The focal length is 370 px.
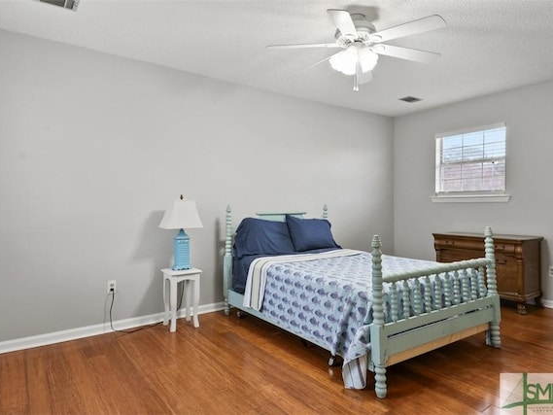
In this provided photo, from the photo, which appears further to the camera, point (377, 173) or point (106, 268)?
point (377, 173)

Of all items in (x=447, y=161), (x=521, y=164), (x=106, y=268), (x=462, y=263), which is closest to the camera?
(x=462, y=263)

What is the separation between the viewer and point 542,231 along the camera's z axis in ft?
12.9

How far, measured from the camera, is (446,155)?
194 inches

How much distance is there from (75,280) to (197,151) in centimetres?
162

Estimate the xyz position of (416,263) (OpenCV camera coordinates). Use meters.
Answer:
(1.20, 0.48, 3.16)

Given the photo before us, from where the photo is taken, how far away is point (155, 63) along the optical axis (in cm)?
357

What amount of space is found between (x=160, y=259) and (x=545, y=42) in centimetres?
382

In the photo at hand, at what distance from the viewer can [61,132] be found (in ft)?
10.3

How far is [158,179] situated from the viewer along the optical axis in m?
3.60

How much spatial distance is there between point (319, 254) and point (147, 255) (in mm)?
1651

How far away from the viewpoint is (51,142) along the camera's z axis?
3098 mm

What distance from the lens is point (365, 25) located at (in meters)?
2.47

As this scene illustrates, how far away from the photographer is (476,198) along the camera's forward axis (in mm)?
4526

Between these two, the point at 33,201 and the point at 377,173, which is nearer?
the point at 33,201

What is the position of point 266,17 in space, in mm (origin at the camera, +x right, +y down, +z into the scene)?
(-67, -1342, 2625)

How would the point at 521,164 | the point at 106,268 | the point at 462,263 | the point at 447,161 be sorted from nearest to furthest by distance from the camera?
1. the point at 462,263
2. the point at 106,268
3. the point at 521,164
4. the point at 447,161

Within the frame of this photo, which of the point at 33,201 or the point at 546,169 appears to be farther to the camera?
the point at 546,169

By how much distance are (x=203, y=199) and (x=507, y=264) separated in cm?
322

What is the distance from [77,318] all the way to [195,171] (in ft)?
5.50

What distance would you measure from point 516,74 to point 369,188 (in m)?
2.24

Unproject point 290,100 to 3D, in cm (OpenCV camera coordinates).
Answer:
(17, -130, 451)

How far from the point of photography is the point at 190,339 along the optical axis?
10.2 ft
